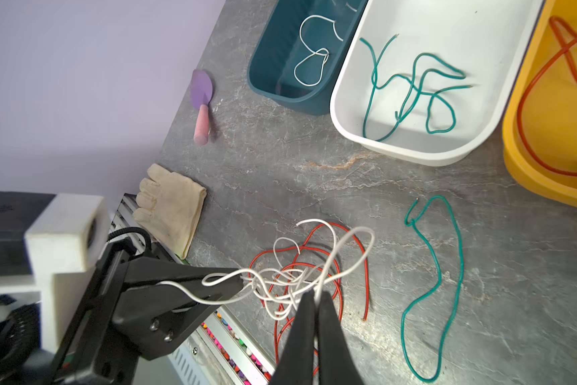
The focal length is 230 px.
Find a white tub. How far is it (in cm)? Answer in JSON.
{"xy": [470, 22], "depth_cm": 27.2}
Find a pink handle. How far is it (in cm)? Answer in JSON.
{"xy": [200, 138], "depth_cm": 44.2}
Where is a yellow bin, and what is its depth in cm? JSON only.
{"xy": [569, 118], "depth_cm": 20.8}
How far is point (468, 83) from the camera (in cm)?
25.8
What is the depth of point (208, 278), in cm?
18.1
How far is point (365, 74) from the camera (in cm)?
29.8
